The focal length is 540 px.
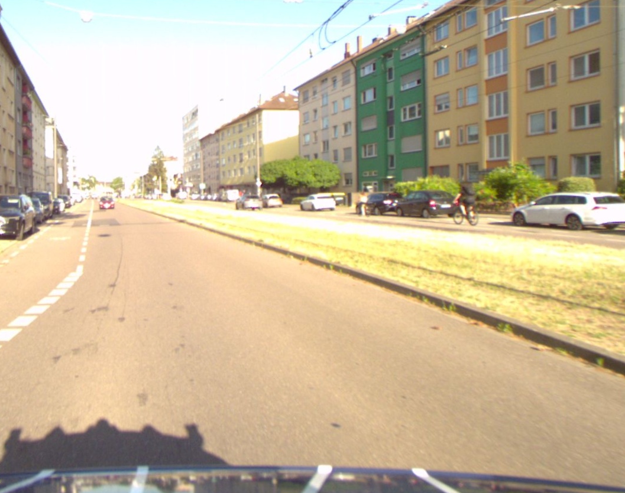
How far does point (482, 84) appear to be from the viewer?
43287mm

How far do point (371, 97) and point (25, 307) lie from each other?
53.2 meters

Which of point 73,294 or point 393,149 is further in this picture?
point 393,149

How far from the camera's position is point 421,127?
165ft

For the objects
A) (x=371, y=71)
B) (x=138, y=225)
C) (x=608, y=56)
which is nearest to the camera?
(x=138, y=225)

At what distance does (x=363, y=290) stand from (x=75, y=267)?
23.3ft

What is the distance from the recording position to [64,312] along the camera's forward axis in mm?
7292

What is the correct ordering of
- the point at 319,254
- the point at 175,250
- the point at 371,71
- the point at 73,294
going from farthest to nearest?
1. the point at 371,71
2. the point at 175,250
3. the point at 319,254
4. the point at 73,294

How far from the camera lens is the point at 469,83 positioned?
1766 inches

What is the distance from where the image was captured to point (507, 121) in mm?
41209

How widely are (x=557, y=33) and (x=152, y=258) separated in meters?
32.7

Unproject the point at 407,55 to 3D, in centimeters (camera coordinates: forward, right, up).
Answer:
(5145, 752, 1713)

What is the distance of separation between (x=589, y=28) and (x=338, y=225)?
81.4ft

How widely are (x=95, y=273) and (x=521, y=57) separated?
3628cm

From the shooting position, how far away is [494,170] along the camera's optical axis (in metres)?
39.4

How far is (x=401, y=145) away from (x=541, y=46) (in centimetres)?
1641

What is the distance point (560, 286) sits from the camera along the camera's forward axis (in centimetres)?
875

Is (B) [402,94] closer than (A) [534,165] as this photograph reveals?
No

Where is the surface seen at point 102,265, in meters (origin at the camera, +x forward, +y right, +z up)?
(12.30, -5.08, -0.51)

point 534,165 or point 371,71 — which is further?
point 371,71

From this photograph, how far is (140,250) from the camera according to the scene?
14.7 meters

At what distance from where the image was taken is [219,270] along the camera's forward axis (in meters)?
10.3

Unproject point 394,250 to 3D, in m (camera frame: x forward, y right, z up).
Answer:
(12.17, 1.43, -0.05)
